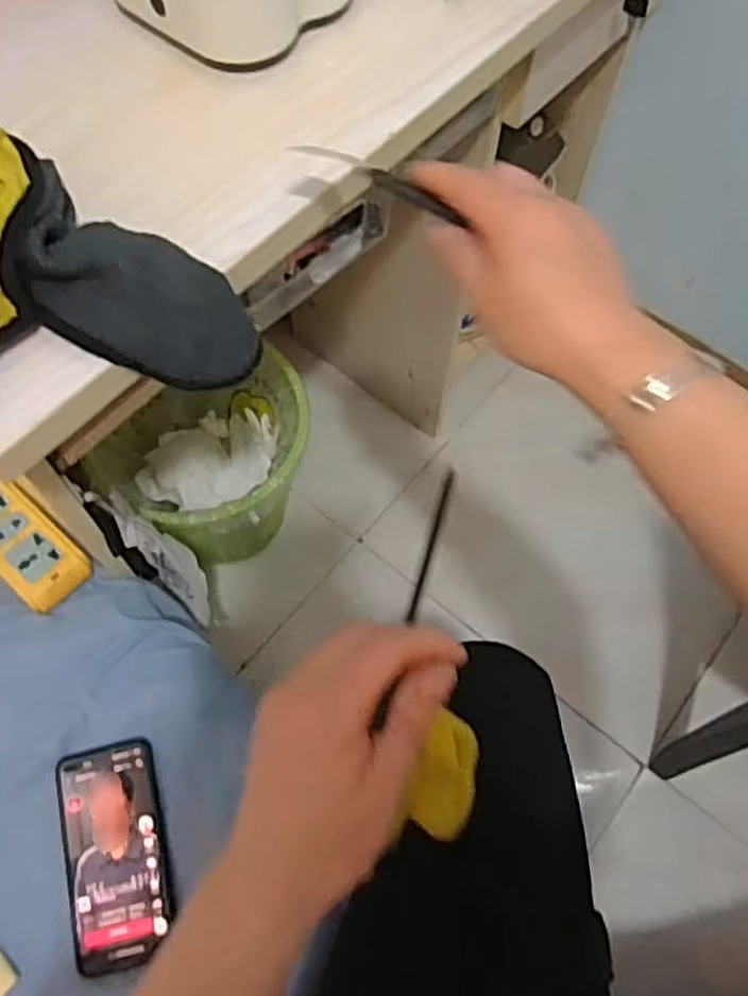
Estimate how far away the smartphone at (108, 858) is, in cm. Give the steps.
Opposite edges: (105, 745), (130, 969)
True size across the line of sight ~ 16.4 cm
Size in pixels = sqrt((130 - 105)**2 + (969 - 745)**2) = 225 px
Focal length ~ 770 px
Distance = focal length * true size / size in pixels = 770 * 16.4 / 225 = 56.1 cm
